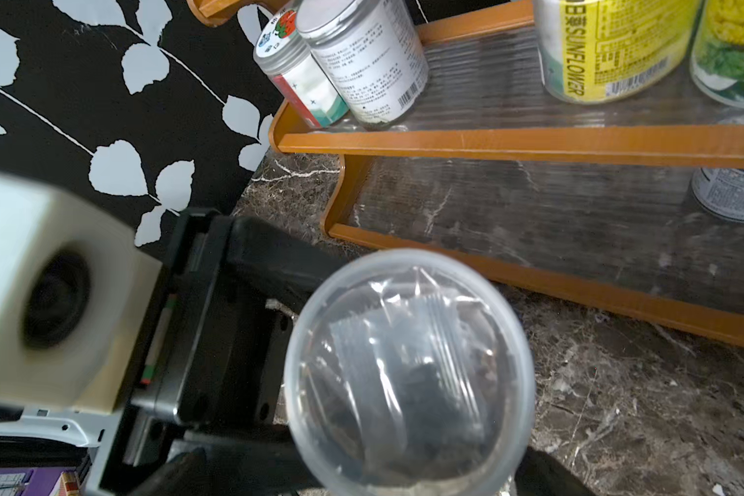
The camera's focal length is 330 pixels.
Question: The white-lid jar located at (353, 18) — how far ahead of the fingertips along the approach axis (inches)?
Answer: 9.2

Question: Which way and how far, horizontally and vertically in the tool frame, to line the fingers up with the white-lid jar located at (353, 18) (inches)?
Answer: left 0.2 / up 5.4

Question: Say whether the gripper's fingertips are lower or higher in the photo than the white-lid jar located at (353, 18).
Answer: lower

